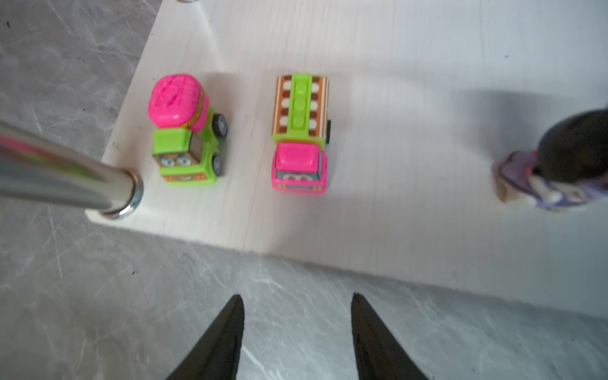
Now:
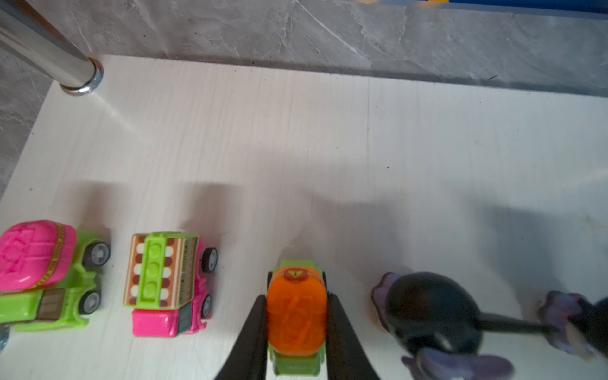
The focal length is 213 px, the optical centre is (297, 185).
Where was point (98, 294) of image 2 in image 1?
[220, 162]
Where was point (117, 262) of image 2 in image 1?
[234, 138]
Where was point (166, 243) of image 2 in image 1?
[312, 81]
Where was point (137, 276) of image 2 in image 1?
[285, 109]
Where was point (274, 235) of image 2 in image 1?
[386, 117]
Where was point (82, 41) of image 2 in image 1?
out of view
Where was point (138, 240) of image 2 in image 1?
[284, 79]
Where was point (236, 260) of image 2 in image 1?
[348, 139]
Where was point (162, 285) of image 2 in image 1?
[310, 116]
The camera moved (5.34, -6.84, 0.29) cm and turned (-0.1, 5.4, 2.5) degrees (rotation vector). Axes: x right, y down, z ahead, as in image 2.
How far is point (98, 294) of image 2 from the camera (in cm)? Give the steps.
Match in image 1: (220, 162)
Lens distortion: small, but non-square pixels can throw off triangulation
Estimated depth ≈ 12.0 cm
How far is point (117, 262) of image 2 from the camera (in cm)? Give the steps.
Match in image 1: (234, 138)
Lens distortion: small
Without the rotation = (234, 138) rotated by (0.1, -5.4, -2.5) degrees = (209, 139)
Shift in y = 139 - 262 = -123 px
Pixels from centre = 139 - 185 = -46 px
Depth = (focal length * move down - pixels from centre * move ahead) / shift = (213 * (-6.84) - (-46) * 0.29) / (-123) = (-1456.92 - (-13.34)) / (-123) = -1443.58 / (-123) = 11.7 cm
